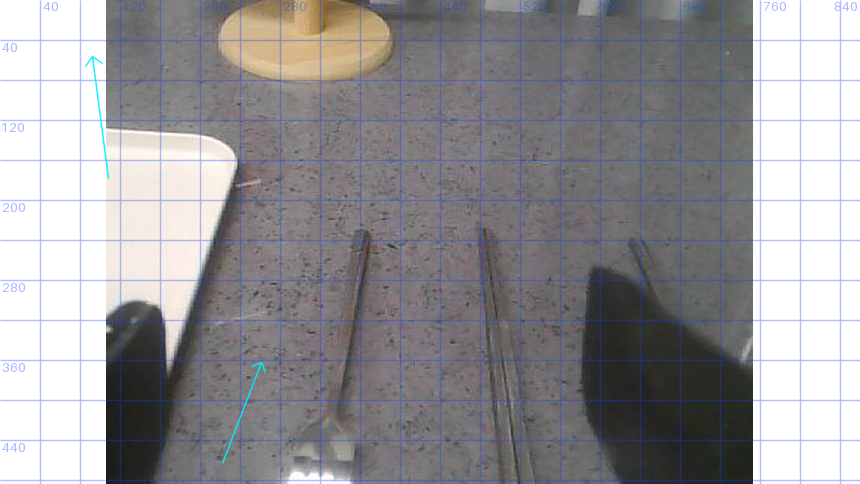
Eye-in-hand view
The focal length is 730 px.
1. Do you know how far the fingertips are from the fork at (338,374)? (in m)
0.233
